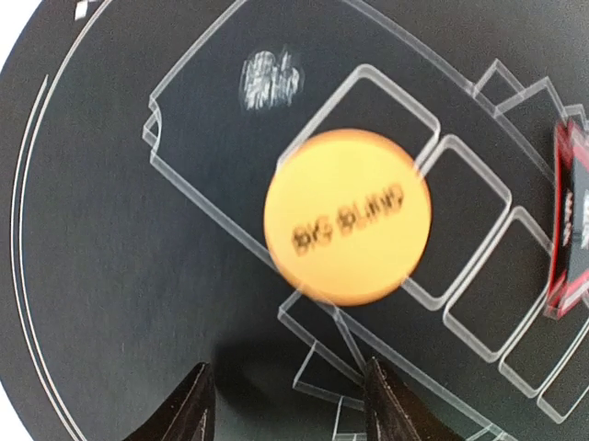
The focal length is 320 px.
Query: With respect to the gripper, is the orange button located on the left or on the right?
Result: Compared with the jaws, the orange button is off to the right.
Query: Along the tool's up/down axis, how far is the orange button from the gripper's pointing line (millimeters)?
Result: According to the wrist camera, the orange button sits relative to the claw's center line at 50 millimeters up.
Query: Give the along-axis distance from the fingertip plane to the orange button. (Unit: millimeters)
Result: To be level with the orange button, the gripper must still advance 20 millimeters.
